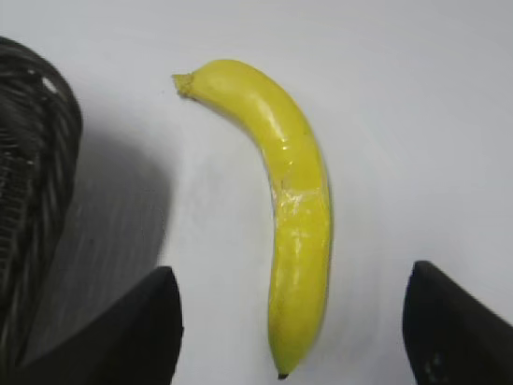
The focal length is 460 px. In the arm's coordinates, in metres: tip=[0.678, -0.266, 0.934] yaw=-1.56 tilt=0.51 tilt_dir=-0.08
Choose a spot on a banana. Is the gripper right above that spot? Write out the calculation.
Banana: pixel (297, 215)
Spot straight below the gripper: (282, 274)
Error right in the picture ≈ 0.007 m
Error up in the picture ≈ 0.029 m
Picture right, in the arm's axes = (cos(yaw), sin(yaw)) = (cos(-1.56), sin(-1.56)) = (0.011, -1.000)
Picture up, in the arm's axes = (-sin(yaw), cos(yaw)) = (1.000, 0.011)
Move = error right * picture right + error up * picture up = 0.007 * (0.011, -1.000) + 0.029 * (1.000, 0.011) = (0.029, -0.007) m
Goal = tip + move = (0.678, -0.266) + (0.029, -0.007) = (0.707, -0.273) m
Distance to move = sqrt(0.029^2 + (-0.007)^2) = 0.030 m
Lined up (within 0.02 m)? 0.030 >= 0.02, so no
